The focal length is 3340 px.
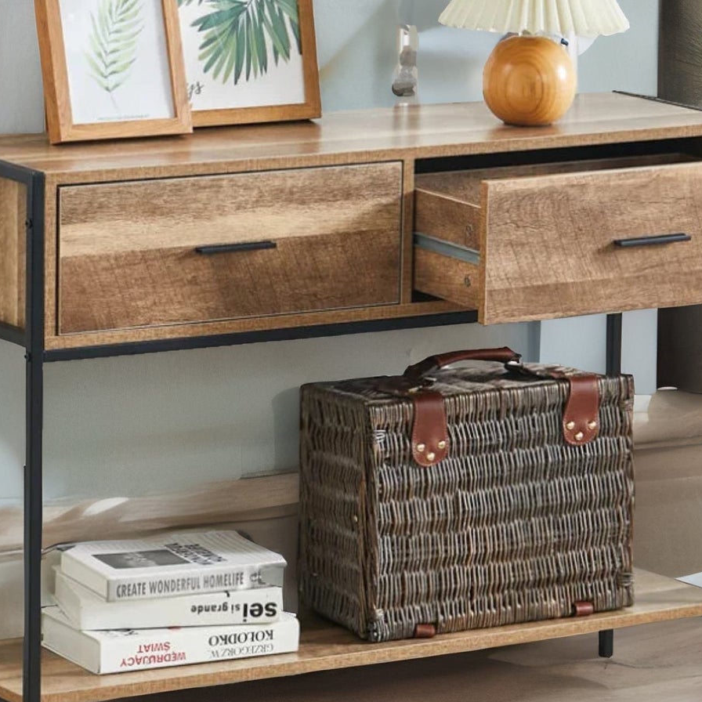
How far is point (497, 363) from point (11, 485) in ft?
2.58

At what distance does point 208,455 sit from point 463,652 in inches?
21.8

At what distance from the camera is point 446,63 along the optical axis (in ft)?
16.9

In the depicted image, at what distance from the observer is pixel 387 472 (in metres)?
4.59

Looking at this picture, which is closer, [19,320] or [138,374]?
[19,320]

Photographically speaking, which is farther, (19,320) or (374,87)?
(374,87)

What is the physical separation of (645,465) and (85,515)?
1.18 m

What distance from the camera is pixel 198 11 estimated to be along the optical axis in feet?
15.4

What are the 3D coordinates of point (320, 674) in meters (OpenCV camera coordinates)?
(-0.05, 0.50, 5.15)

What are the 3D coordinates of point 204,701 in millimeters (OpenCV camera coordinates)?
(-217, 518, 4957)

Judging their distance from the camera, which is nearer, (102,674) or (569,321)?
(102,674)

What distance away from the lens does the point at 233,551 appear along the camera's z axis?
4.68 meters

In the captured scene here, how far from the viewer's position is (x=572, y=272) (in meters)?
4.27

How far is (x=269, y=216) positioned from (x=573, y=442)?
77cm

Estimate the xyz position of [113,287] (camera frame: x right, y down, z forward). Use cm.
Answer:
(-29, -8, 411)

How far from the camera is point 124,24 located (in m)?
4.43

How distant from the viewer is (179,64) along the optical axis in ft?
14.7

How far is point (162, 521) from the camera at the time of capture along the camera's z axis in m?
4.95

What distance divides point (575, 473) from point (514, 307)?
27.1 inches

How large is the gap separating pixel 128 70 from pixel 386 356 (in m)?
0.94

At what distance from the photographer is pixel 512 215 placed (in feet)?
13.7
